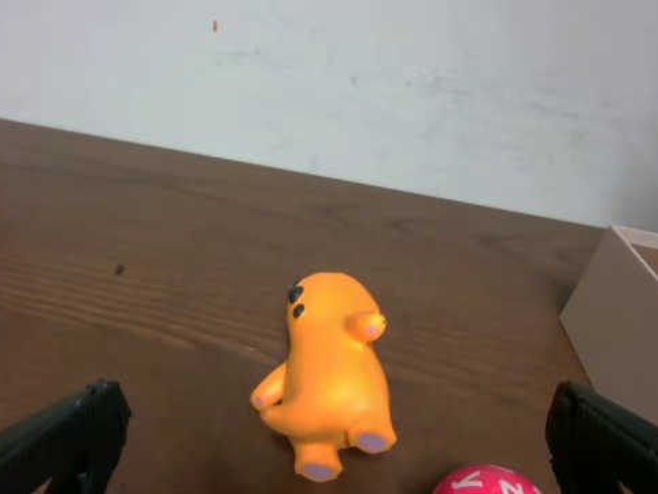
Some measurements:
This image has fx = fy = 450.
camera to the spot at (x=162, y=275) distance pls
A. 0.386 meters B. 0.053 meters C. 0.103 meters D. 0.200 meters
A

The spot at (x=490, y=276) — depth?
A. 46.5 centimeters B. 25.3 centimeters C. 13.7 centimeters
A

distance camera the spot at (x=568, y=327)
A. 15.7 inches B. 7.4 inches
A

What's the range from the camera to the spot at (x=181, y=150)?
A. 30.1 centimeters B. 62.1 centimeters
B

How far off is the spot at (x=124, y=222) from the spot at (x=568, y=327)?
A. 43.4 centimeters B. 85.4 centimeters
A

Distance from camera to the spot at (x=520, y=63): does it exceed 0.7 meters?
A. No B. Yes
A

